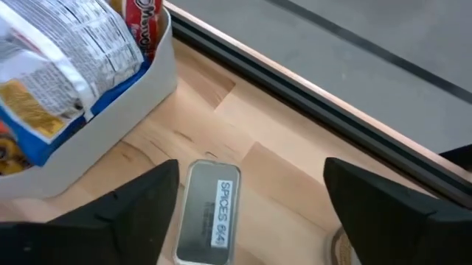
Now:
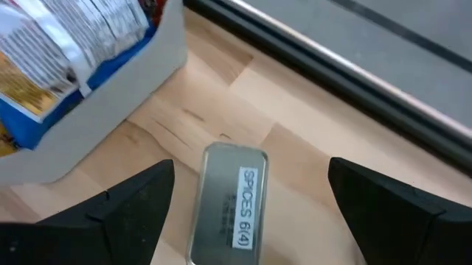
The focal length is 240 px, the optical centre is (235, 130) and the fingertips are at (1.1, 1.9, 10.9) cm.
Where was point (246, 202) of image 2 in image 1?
[222, 208]
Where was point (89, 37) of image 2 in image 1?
[94, 73]
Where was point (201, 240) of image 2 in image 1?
[185, 240]
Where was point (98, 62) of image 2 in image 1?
[101, 93]
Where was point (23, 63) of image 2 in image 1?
[40, 96]
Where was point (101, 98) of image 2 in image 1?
[101, 122]
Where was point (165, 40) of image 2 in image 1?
[158, 70]
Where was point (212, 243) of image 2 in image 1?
[194, 242]
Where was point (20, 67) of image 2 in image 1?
[37, 99]
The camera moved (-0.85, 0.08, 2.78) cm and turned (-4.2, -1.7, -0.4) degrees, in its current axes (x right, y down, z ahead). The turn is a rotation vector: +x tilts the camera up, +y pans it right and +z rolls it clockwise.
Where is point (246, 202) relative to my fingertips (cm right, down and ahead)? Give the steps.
Same point in image 1: (222, 208)
Lens distortion: small
With the camera's turn undone = (222, 208) rotated by (4.2, 1.7, 0.4) degrees = (229, 189)
Parallax in x = 229 - 246 = -17 px
Pixels from centre = 229 - 235 = -6 px
Depth = (focal length * move right - pixels from centre * move ahead) / parallax = (240 * (-0.85) - (-6) * 2.78) / (-17) = (-204 - (-16.68)) / (-17) = -187.32 / (-17) = 11.0 cm
Right of the camera = (x - centre x) * depth / focal length = (246 - 235) * 11.0 / 240 = 0.5 cm
Down from the camera = (y - centre y) * depth / focal length = (202 - 130) * 11.0 / 240 = 3.3 cm
From the fingertips = (right, down, depth) - fingertips = (0.5, 3.3, 11.0) - (1.1, 1.9, 10.9) = (-0.6, 1.4, 0.1) cm
Would closing now pinch that exact spot? maybe
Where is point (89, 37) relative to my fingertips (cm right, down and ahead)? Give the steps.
Same point in image 1: (94, 73)
Lens distortion: small
With the camera's turn undone = (94, 73) rotated by (4.2, 1.7, 0.4) degrees = (101, 54)
Parallax in y = 54 - 37 = 17 px
Pixels from centre = 54 - 130 = -76 px
Depth = (focal length * move down - pixels from centre * move ahead) / parallax = (240 * 0.08 - (-76) * 2.78) / 17 = (19.2 - (-211.28)) / 17 = 230.48 / 17 = 13.6 cm
Right of the camera = (x - centre x) * depth / focal length = (89 - 235) * 13.6 / 240 = -8.3 cm
Down from the camera = (y - centre y) * depth / focal length = (37 - 130) * 13.6 / 240 = -5.3 cm
From the fingertips = (right, down, depth) - fingertips = (-8.3, -5.3, 13.6) - (1.1, 1.9, 10.9) = (-9.4, -7.2, 2.7) cm
Would closing now pinch that exact spot? no
